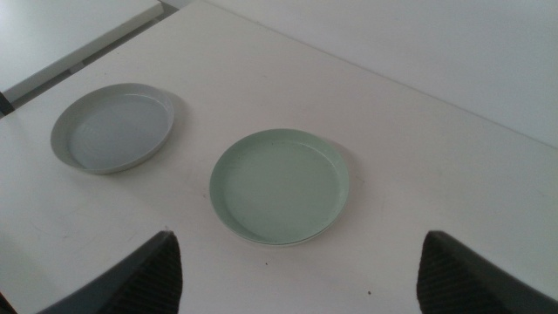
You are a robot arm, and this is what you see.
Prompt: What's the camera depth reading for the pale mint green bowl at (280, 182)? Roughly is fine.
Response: It's 55 centimetres away.

